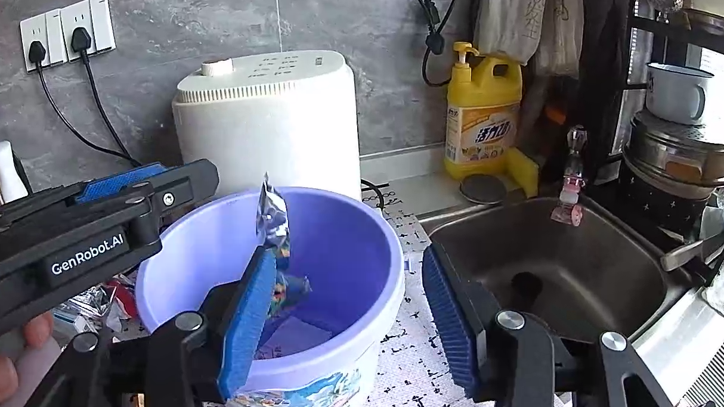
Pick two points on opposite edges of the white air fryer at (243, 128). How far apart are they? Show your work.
Real size ≈ 19.1 cm
Endpoints: (176, 131), (357, 123)
Apparent size = √((357 - 176)² + (131 - 123)²) = 181 px
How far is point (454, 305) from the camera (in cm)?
8.4
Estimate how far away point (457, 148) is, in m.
0.614
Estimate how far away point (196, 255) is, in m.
0.296
